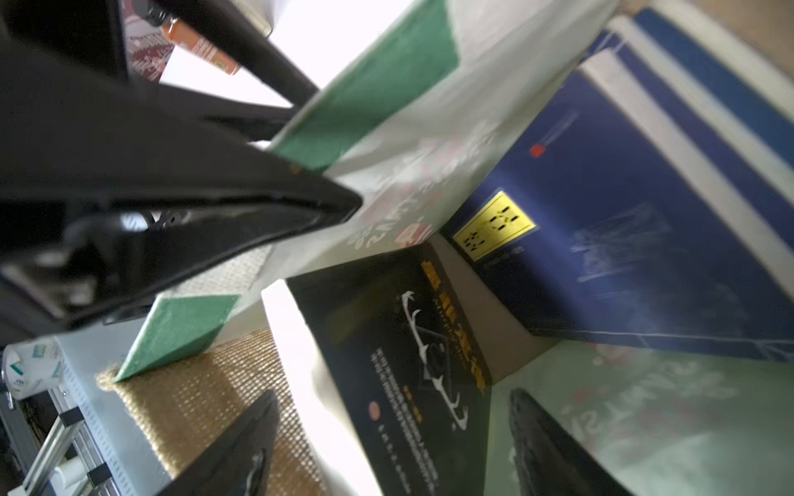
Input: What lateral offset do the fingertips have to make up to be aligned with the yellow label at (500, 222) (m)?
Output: Best guess: 0.073 metres to the right.
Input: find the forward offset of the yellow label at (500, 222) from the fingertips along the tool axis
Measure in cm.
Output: 12.1 centimetres more.
